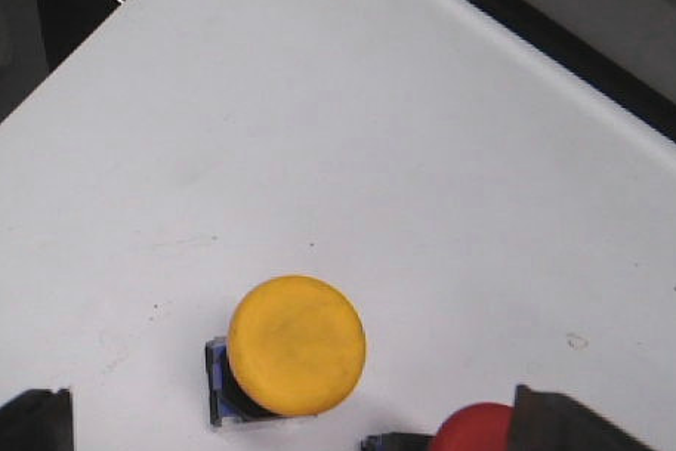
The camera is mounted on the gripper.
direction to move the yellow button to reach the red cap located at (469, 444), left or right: right
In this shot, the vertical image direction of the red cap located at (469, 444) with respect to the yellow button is down.
